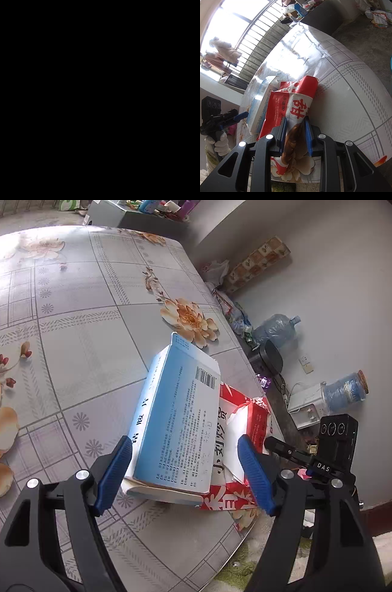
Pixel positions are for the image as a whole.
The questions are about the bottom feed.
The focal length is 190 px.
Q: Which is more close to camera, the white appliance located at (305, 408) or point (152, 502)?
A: point (152, 502)
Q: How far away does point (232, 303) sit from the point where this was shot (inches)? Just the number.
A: 54.5
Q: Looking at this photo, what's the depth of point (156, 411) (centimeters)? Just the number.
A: 14.1
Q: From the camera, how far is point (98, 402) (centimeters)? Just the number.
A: 14.3
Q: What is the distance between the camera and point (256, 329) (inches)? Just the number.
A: 58.9
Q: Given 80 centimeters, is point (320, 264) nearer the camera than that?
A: no
